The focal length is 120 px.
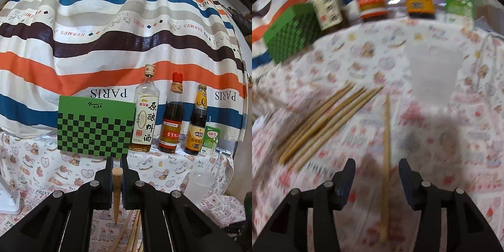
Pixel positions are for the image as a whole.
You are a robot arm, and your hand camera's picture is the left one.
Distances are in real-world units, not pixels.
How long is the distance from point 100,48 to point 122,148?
0.27m

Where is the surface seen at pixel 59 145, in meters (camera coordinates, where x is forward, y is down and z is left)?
(0.252, 0.046, 0.160)

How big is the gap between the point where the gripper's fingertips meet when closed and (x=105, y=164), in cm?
18.6

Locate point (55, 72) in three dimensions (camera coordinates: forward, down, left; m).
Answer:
(0.277, -0.160, 0.200)

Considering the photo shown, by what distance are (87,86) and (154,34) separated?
30.6 centimetres

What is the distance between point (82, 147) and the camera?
261mm

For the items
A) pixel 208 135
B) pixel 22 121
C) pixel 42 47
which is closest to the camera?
pixel 42 47

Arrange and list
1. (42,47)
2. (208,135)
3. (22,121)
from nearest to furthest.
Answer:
(42,47) → (22,121) → (208,135)

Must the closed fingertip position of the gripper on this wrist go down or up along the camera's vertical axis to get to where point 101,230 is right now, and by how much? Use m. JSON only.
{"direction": "down", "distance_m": 0.191}

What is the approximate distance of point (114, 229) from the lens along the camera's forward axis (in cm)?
19.3

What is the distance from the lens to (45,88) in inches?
10.55

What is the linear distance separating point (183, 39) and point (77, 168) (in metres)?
0.57

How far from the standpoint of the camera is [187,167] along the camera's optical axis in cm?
34.4

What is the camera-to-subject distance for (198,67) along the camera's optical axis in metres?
0.33

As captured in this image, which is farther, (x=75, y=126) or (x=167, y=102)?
(x=167, y=102)

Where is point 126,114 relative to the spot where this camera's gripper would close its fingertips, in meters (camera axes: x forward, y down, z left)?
(0.131, -0.064, -0.014)

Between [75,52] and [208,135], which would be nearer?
[75,52]

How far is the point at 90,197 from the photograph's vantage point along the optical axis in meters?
0.06

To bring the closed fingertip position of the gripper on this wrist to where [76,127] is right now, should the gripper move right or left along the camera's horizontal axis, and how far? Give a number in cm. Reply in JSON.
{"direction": "left", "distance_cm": 9.9}

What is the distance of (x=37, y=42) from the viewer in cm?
20.0

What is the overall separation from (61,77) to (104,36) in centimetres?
17.2

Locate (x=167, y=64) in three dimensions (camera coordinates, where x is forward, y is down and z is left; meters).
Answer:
(0.334, -0.200, -0.137)

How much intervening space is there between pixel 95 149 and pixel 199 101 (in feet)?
1.17

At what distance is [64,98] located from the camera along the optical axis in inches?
9.21

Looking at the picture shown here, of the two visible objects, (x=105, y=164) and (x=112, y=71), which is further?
(x=112, y=71)

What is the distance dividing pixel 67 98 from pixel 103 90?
0.17 m

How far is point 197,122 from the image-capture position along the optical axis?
34.9 cm
